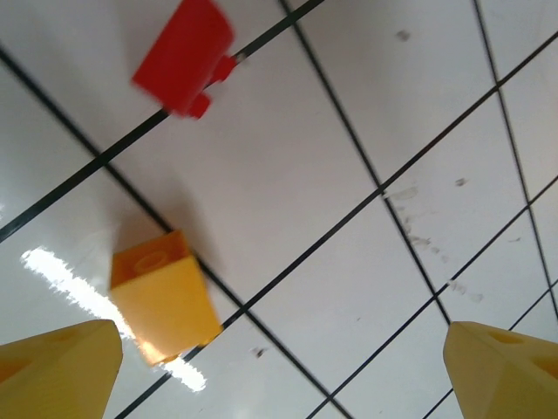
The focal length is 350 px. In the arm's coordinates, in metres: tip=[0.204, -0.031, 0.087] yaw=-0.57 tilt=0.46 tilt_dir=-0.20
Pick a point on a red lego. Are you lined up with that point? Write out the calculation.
Red lego: at (185, 54)
Spot straight below the gripper: (210, 238)
Error right in the picture ≈ -0.014 m
Error up in the picture ≈ 0.074 m
Picture right, in the arm's axes = (cos(yaw), sin(yaw)) = (cos(-0.57), sin(-0.57)) = (0.842, -0.540)
Picture up, in the arm's axes = (-sin(yaw), cos(yaw)) = (0.540, 0.842)
Move = error right × picture right + error up × picture up = -0.014 × (0.842, -0.540) + 0.074 × (0.540, 0.842) = (0.028, 0.070) m
Goal = tip + move = (0.204, -0.031) + (0.028, 0.070) = (0.232, 0.039) m
Distance to move = √(0.028² + 0.070²) = 0.075 m
Lined up (within 0.02 m)? 0.075 ≥ 0.02, so no
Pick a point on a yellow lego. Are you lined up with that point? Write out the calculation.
Yellow lego: at (166, 298)
Spot straight below the gripper: (210, 238)
Error right in the picture ≈ -0.025 m
Error up in the picture ≈ -0.009 m
Picture right, in the arm's axes = (cos(yaw), sin(yaw)) = (cos(-0.57), sin(-0.57)) = (0.842, -0.540)
Picture up, in the arm's axes = (-sin(yaw), cos(yaw)) = (0.540, 0.842)
Move = error right × picture right + error up × picture up = -0.025 × (0.842, -0.540) + (-0.009) × (0.540, 0.842) = (-0.026, 0.006) m
Goal = tip + move = (0.204, -0.031) + (-0.026, 0.006) = (0.178, -0.025) m
Distance to move = √((-0.026)² + 0.006²) = 0.027 m
Lined up (within 0.02 m)? 0.027 ≥ 0.02, so no
